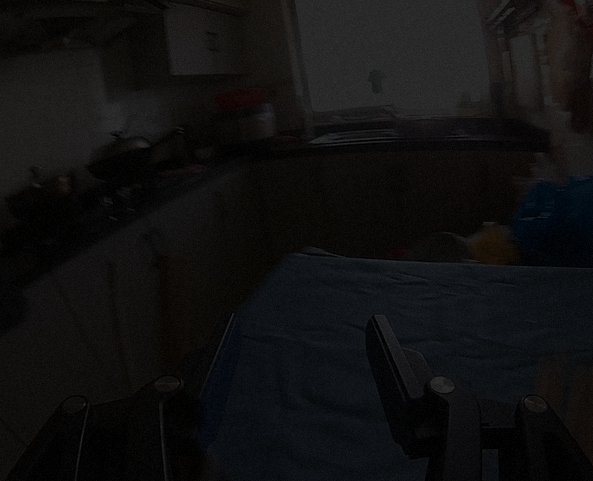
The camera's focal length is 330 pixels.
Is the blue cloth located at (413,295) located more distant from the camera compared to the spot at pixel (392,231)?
No
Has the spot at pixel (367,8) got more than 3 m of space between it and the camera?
No
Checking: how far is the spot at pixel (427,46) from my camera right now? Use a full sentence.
The picture puts the spot at pixel (427,46) at a depth of 1.54 m.
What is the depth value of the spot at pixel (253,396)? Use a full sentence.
From the viewpoint of this photo, the spot at pixel (253,396) is 0.32 m away.
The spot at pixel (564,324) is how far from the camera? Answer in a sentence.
The camera's distance to the spot at pixel (564,324) comes out to 0.31 m.
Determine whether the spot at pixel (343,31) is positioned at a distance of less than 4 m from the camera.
Yes
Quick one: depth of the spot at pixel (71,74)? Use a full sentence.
The spot at pixel (71,74) is at a depth of 1.08 m.
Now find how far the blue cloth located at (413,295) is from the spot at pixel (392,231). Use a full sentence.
Going straight from the spot at pixel (392,231) to the blue cloth located at (413,295) covers 1.08 m.
